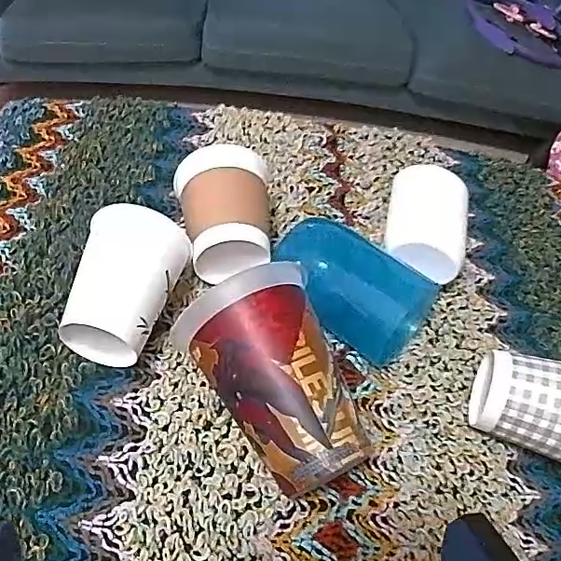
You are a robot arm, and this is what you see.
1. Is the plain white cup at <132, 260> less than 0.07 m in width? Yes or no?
yes
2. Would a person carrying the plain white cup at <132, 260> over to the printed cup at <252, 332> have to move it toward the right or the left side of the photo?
right
